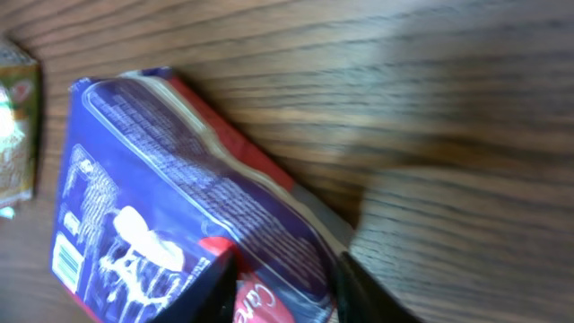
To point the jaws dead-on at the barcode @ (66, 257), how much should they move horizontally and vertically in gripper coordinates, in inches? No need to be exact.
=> left: 4 inches, down: 1 inch
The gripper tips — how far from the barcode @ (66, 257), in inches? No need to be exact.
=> about 4 inches
